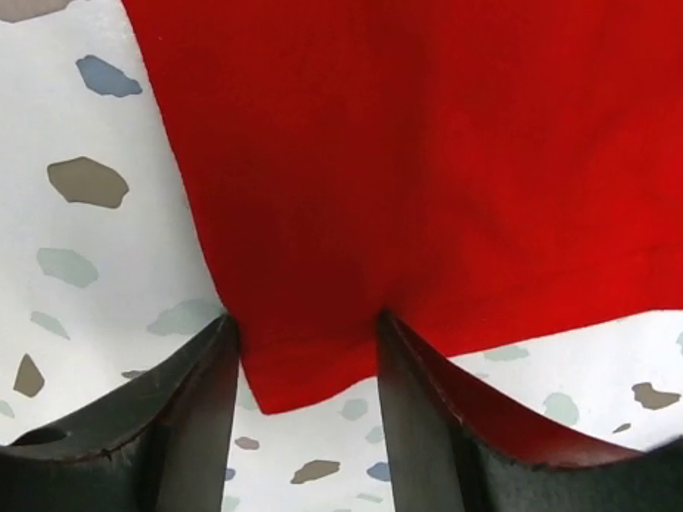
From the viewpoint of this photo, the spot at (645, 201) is 134mm away.
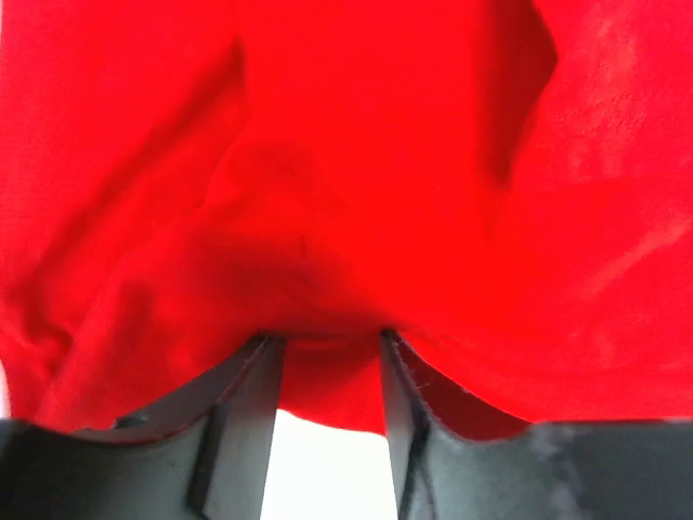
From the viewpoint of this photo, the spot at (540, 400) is 151mm away.
